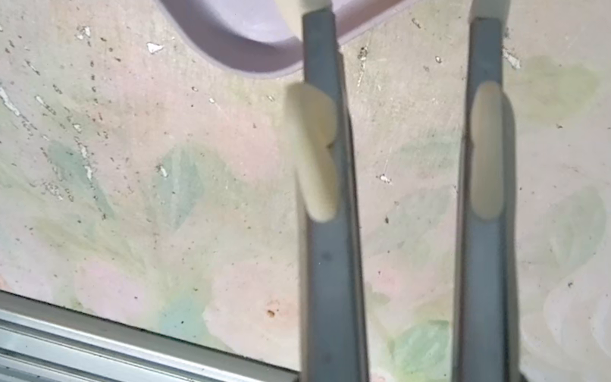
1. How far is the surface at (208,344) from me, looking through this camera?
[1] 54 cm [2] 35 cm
2
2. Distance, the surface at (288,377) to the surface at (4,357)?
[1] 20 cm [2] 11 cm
1
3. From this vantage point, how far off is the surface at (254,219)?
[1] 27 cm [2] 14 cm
1
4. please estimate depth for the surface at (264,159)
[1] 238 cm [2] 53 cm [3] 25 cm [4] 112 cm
3
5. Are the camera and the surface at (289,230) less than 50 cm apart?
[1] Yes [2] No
1
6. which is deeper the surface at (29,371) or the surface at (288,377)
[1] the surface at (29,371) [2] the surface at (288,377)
1
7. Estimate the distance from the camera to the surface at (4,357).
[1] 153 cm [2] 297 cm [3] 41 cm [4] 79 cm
3
